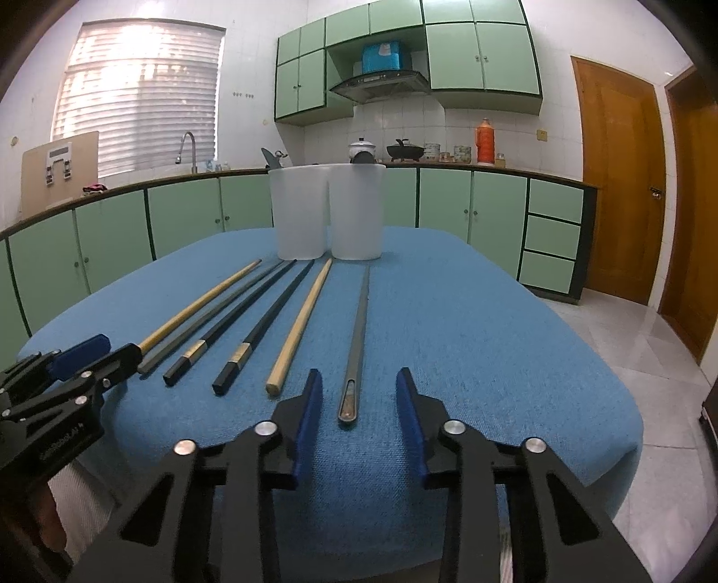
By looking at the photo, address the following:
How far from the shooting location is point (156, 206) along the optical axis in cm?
112.7

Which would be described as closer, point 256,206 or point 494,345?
point 494,345

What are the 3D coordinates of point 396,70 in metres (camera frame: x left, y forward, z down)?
(-0.279, 1.469, -1.738)

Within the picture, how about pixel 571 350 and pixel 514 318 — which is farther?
pixel 514 318

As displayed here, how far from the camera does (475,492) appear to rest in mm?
49

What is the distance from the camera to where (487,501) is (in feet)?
0.149

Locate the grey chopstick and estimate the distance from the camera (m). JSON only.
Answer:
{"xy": [357, 337], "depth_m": 0.175}

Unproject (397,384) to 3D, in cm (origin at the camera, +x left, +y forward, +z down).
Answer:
(-1.7, 11.9, 3.5)

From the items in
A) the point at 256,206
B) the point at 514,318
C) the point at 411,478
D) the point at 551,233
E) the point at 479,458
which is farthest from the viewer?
the point at 256,206

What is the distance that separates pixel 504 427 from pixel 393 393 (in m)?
0.057

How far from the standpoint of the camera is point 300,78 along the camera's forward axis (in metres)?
1.879

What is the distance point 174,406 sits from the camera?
112 millimetres

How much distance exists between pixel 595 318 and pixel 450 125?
185.3 cm

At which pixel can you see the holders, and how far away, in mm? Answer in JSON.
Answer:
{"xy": [356, 211], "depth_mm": 328}

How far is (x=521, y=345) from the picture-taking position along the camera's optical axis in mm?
163

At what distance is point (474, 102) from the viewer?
61.39 inches

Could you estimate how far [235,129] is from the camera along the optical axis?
1885 mm

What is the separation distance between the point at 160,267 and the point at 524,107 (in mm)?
2345

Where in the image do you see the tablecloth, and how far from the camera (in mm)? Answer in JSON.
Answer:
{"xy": [471, 337], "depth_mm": 176}

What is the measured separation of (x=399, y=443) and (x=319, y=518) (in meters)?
0.045
